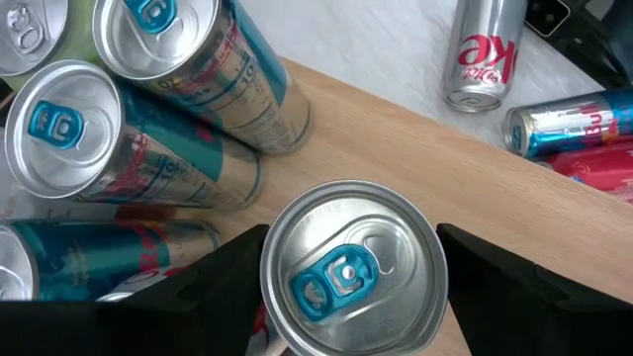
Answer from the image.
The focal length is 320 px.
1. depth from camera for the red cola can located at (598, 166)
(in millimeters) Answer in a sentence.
The scene depth at the red cola can located at (598, 166) is 268 mm.
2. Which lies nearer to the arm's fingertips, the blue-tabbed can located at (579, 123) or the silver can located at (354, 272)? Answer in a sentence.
The jaws are nearer to one of the blue-tabbed can located at (579, 123) and the silver can located at (354, 272), namely the silver can.
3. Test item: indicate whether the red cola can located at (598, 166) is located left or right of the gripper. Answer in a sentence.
Horizontally, the red cola can located at (598, 166) is offset from the gripper to the right.
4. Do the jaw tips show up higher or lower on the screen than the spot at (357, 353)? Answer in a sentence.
The jaw tips are higher in the frame.
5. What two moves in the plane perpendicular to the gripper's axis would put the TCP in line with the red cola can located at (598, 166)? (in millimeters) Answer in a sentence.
Aligning the claw with the red cola can located at (598, 166) in the gripper's frame takes 226 mm right and 24 mm down.
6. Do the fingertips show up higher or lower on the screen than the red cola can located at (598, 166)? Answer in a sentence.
In the photo, the fingertips appear lower than the red cola can located at (598, 166).
